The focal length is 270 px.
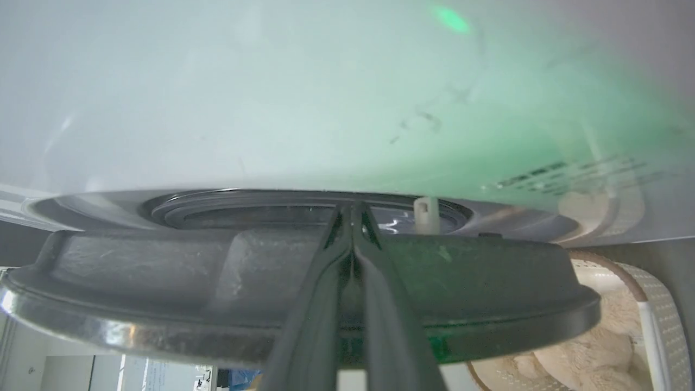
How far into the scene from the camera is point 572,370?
36.0cm

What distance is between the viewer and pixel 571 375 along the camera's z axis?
0.360 m

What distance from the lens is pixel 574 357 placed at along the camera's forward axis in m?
0.357

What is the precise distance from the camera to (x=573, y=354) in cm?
35.8

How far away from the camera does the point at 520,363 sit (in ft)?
1.434
